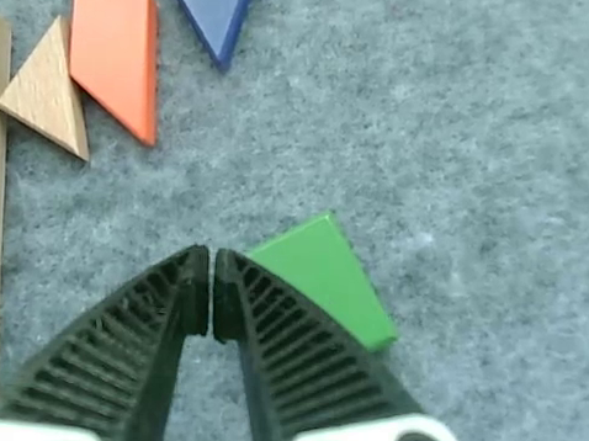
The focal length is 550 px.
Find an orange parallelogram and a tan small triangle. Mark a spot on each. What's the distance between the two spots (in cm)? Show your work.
Orange parallelogram: at (113, 15), depth ≈ 17.1 cm
Tan small triangle: at (40, 95), depth ≈ 16.6 cm
Offset across the image ≈ 3.3 cm
Depth offset = 17.1 − 16.6 = 0.5 cm
Straight-line distance = √(offset across the image² + depth offset²) = √(3.3² + 0.5²) = 3.3 cm
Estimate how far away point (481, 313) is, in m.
0.14
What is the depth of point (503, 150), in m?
0.15
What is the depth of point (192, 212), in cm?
15.7
